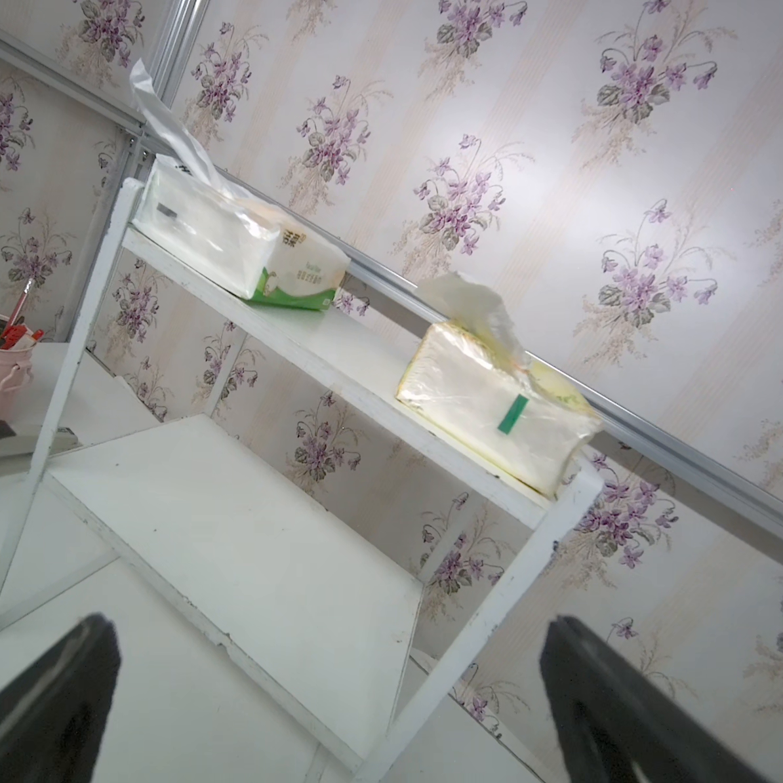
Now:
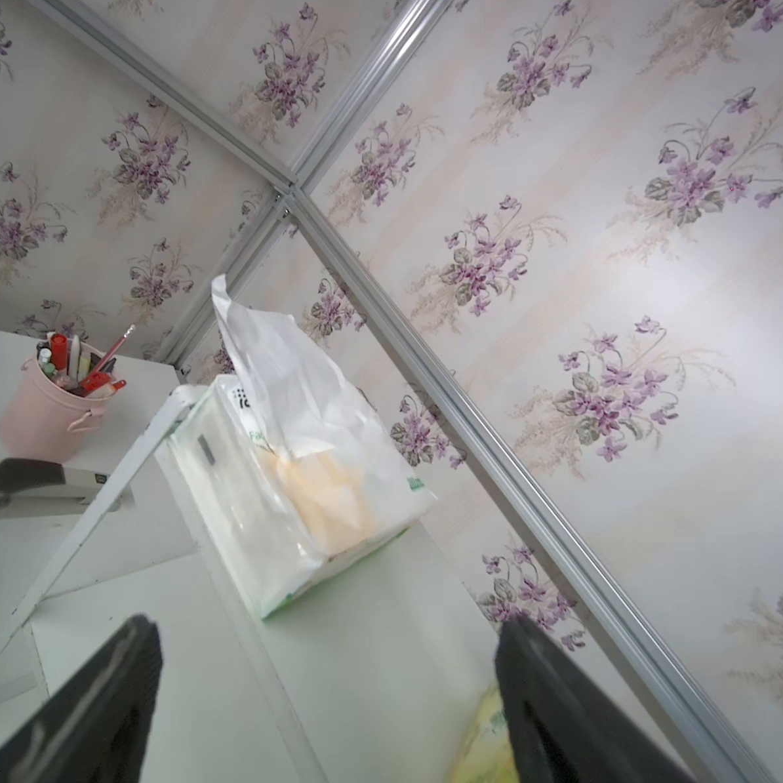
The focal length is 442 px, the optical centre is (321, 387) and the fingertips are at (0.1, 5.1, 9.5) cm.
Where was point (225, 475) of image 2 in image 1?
[187, 218]
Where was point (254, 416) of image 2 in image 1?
[198, 176]
